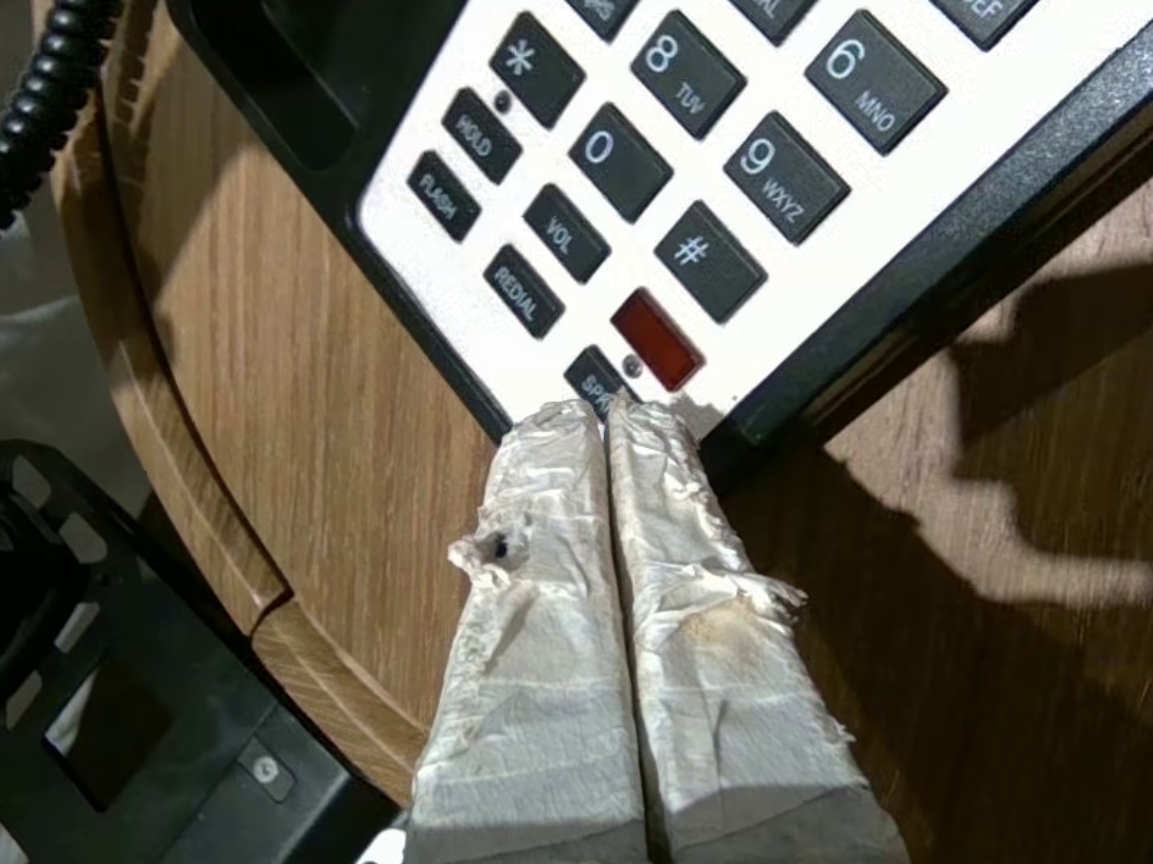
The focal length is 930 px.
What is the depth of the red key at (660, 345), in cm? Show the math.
Physical size ~ 1.5 cm
Edge pixels: (624, 303), (688, 377)
Size in pixels = sqrt((688 - 624)**2 + (377 - 303)**2) = 98 px
Distance = focal length * physical size / size in pixels = 930 * 1.5 / 98 = 14.2 cm
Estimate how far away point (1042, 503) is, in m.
0.15
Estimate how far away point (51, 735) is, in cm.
46.6
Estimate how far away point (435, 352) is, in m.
0.17
